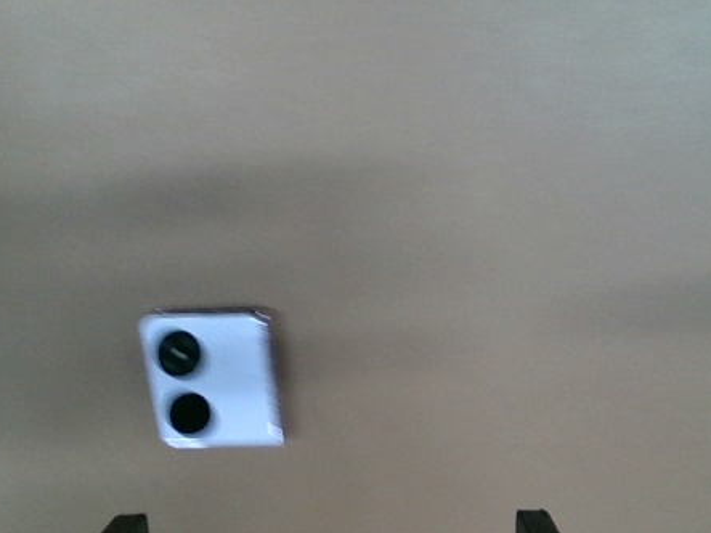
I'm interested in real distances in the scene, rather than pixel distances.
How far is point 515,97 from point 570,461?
8.49 inches

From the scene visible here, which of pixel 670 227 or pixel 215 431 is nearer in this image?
pixel 670 227

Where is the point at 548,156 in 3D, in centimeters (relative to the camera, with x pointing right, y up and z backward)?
(10.1, 5.8, -32.6)

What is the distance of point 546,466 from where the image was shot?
1.214ft

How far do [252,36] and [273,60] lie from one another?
0.63 inches

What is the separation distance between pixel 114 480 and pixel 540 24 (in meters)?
0.38

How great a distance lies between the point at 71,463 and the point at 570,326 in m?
0.34

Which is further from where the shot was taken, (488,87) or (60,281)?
(60,281)

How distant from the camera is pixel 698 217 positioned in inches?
12.69

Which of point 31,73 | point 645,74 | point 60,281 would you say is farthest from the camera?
point 60,281

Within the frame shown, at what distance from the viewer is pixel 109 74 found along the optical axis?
348 millimetres

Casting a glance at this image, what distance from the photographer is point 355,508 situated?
0.40 metres

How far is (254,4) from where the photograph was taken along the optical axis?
0.33 m

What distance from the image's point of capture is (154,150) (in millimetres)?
355

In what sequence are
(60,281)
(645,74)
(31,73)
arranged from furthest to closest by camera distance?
(60,281)
(31,73)
(645,74)

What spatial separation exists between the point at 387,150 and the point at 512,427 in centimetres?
18.0

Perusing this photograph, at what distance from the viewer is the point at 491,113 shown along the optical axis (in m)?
0.33

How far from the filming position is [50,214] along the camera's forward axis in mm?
372

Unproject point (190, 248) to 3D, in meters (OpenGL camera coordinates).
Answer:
(-0.096, 0.010, -0.367)

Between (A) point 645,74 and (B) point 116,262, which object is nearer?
(A) point 645,74

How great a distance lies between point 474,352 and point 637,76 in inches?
6.68

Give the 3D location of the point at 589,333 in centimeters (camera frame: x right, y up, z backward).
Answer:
(13.3, -3.8, -34.6)

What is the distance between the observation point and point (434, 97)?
1.074 ft
